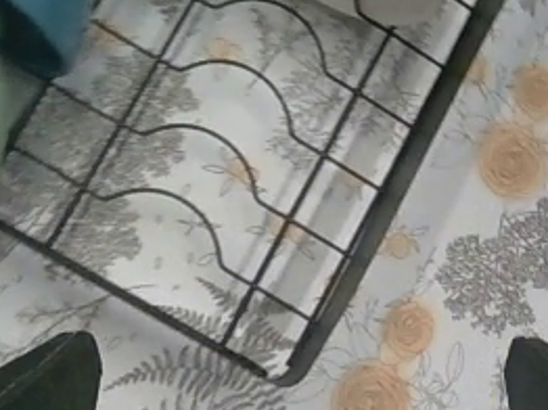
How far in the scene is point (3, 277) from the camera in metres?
0.388

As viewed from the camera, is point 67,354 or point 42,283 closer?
point 67,354

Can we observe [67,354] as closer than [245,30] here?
Yes

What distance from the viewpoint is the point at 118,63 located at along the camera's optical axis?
0.409 meters

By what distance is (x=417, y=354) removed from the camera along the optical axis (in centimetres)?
41.0

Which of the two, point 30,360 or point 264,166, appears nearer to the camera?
point 30,360

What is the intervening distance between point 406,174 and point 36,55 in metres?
0.188

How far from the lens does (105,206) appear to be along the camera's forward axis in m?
0.399

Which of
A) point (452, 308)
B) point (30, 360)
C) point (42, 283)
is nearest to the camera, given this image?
point (30, 360)

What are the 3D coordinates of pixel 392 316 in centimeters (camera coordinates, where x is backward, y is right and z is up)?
(-41.1, 6.0, -5.7)

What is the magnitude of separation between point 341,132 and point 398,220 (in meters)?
0.053

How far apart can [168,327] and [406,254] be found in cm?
12.5

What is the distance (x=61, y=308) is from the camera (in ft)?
1.278

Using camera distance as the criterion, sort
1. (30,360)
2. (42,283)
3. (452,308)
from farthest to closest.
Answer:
(452,308)
(42,283)
(30,360)

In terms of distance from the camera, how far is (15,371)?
0.121 meters

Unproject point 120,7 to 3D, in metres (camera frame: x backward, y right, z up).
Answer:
(-0.412, -0.075, 0.096)

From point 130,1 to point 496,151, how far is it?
0.202m

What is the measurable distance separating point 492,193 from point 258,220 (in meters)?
0.125

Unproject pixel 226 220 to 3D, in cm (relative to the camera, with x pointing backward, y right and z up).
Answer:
(-40.6, -2.3, -0.8)

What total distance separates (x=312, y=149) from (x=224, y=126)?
45 millimetres

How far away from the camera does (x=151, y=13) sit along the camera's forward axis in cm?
41.4

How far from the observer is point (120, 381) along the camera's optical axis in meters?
0.388

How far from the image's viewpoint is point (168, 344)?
0.394m
